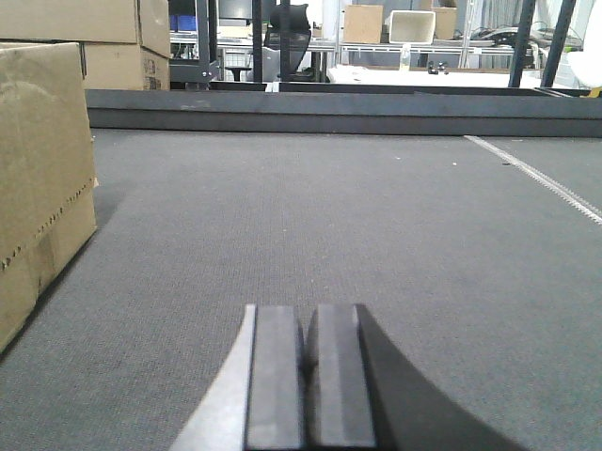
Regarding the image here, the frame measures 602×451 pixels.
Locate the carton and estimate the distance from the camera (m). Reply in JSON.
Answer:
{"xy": [42, 178], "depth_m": 0.375}

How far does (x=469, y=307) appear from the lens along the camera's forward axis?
1.300 ft

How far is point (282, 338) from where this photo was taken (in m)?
0.095

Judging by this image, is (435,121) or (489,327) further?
(435,121)

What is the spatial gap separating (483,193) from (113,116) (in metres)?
0.699

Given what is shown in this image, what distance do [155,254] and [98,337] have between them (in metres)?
0.133

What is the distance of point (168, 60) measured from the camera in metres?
1.145

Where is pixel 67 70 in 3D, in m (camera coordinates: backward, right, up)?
(-0.420, -0.208, 0.125)

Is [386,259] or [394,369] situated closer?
[394,369]

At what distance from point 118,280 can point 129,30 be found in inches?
25.76

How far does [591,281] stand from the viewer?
1.445 feet

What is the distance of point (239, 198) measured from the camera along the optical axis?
24.34 inches

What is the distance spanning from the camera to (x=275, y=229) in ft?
1.748

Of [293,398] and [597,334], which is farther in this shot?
[597,334]

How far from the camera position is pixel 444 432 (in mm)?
68

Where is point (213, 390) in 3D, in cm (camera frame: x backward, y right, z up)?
(-8.3, -1.5, -3.2)

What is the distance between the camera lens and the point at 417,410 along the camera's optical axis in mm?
74

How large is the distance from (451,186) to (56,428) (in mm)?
572
